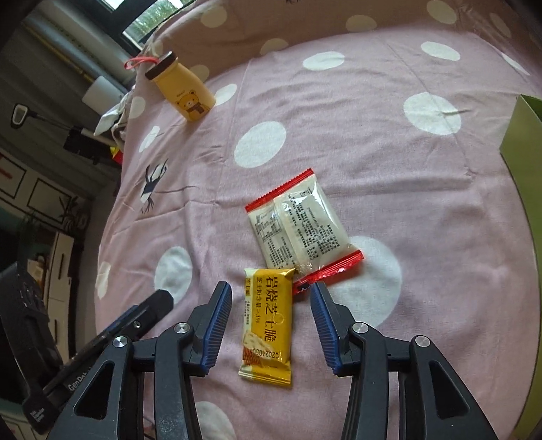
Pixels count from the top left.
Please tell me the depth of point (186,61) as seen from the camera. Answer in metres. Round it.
0.41 m
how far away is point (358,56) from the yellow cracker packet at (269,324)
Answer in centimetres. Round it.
36 cm
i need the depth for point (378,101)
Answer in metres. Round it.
0.19 m
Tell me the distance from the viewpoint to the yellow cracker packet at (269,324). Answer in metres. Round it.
0.14 m
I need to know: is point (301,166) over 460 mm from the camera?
Nope
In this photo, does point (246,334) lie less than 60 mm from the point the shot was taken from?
Nope
